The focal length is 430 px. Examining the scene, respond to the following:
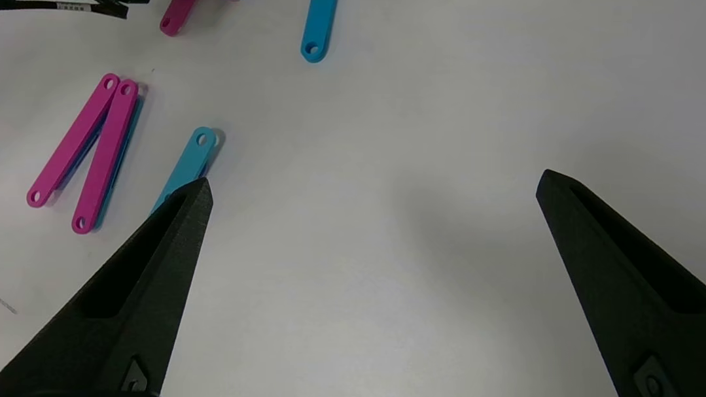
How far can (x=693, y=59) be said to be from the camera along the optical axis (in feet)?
0.818

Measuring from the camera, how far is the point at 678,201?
235 mm

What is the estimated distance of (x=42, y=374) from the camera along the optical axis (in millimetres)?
63

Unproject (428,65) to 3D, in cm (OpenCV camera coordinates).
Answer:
(5.1, -9.0, 28.9)

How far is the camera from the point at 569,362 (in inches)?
9.07

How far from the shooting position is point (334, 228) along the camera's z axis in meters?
0.281

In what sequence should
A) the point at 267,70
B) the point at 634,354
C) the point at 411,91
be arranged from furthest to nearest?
the point at 267,70, the point at 411,91, the point at 634,354

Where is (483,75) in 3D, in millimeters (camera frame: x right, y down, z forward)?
(84, -79, 278)

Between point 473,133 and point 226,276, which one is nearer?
point 473,133

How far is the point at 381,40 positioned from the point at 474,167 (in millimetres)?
113

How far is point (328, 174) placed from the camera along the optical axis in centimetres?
29.0

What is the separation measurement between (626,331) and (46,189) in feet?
1.317

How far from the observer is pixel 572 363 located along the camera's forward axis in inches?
9.05

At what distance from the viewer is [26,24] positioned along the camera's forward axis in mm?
408

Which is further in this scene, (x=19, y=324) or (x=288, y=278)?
(x=19, y=324)

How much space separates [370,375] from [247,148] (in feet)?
0.584

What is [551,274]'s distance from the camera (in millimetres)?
243

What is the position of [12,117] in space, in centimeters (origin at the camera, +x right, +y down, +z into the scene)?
(-31.8, -7.6, 38.7)

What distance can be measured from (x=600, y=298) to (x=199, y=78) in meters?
0.323

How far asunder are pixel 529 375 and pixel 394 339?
0.076 meters

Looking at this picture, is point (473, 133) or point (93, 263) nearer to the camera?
point (473, 133)

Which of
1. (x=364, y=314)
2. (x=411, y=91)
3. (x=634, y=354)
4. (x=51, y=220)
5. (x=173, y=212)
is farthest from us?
(x=51, y=220)

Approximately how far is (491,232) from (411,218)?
4.8 centimetres
